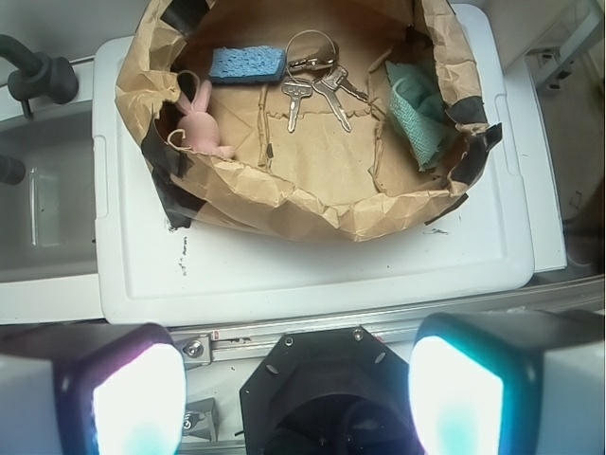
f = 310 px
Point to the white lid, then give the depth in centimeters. (312, 265), 29.0 centimetres
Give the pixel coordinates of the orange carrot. not in frame
